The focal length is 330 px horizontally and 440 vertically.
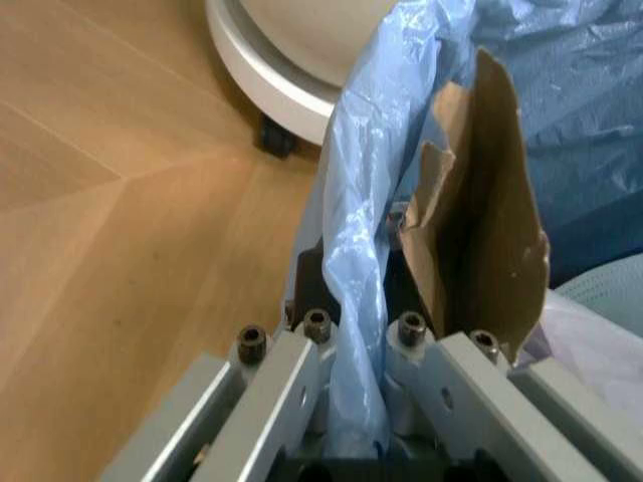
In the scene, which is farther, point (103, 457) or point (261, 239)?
point (261, 239)

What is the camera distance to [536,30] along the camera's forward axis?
138 millimetres

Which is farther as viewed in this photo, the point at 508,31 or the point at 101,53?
the point at 101,53

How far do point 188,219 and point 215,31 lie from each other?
18.3 cm

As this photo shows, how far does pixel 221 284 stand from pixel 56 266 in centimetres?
18.4

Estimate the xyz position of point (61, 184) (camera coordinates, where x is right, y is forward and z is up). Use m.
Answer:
(-0.315, 0.397, 0.053)

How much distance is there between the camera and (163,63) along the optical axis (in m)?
0.472

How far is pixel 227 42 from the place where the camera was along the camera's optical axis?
1.281 ft

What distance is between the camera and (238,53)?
1.260ft

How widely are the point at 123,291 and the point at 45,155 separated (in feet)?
0.562

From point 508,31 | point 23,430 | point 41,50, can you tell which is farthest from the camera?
point 41,50

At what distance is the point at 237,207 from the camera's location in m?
0.433

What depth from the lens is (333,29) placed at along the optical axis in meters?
0.292

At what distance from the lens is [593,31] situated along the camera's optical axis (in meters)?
0.140

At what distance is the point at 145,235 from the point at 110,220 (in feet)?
0.145

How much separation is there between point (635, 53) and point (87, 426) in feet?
1.541

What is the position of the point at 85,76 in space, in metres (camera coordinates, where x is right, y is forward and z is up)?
(-0.318, 0.444, 0.170)

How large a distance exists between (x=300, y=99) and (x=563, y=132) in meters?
0.265

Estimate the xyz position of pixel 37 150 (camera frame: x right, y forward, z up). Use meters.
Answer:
(-0.349, 0.403, 0.086)

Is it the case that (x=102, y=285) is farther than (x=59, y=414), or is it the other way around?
(x=102, y=285)

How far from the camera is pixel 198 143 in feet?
1.467

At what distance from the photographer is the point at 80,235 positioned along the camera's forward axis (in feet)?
1.262

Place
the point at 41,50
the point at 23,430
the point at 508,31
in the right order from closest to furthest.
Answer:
the point at 508,31 < the point at 23,430 < the point at 41,50
